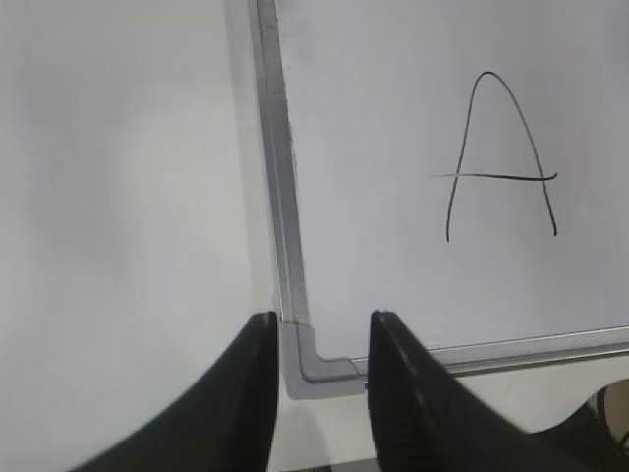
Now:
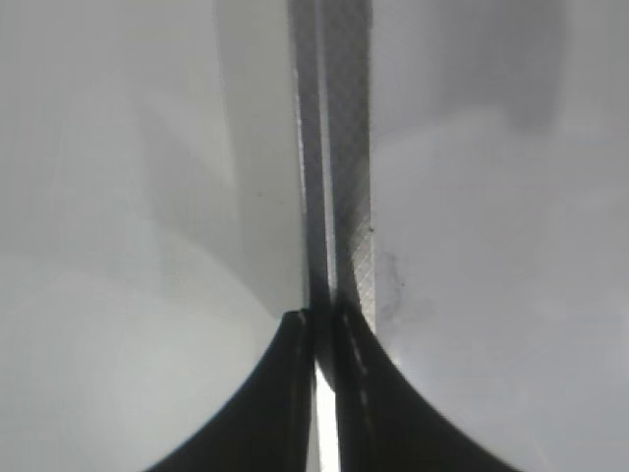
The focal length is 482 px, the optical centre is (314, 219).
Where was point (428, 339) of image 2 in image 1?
[305, 41]
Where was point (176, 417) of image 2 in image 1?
[190, 79]
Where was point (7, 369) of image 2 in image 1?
[116, 52]
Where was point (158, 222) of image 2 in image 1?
out of view
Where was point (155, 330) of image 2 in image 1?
[184, 33]
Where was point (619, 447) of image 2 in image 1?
[398, 87]
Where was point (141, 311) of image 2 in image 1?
[178, 24]
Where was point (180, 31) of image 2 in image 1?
out of view
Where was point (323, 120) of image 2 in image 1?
out of view
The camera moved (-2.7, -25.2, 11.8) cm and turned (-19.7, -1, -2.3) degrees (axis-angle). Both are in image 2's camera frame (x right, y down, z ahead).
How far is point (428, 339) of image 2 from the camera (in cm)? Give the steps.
Same point in image 1: (305, 41)
Lens distortion: small
Without the rotation = (305, 41) rotated by (19.7, 1, 2.3) degrees = (325, -185)
Parallax in y = -185 - 339 = -524 px
Pixels from centre = -185 - 219 = -404 px
Depth = (focal length · move down - pixels from centre · move ahead) / parallax = (482 · (-25.2) - (-404) · 11.8) / (-524) = (-12146.4 - (-4767.2)) / (-524) = -7379.2 / (-524) = 14.1 cm
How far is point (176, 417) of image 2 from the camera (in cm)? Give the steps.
Same point in image 1: (190, 79)
Lens distortion: small
Without the rotation = (190, 79) rotated by (19.7, 1, 2.3) degrees = (187, -135)
Parallax in y = -135 - 417 = -552 px
Pixels from centre = -135 - 219 = -354 px
Depth = (focal length · move down - pixels from centre · move ahead) / parallax = (482 · (-25.2) - (-354) · 11.8) / (-552) = (-12146.4 - (-4177.2)) / (-552) = -7969.2 / (-552) = 14.4 cm
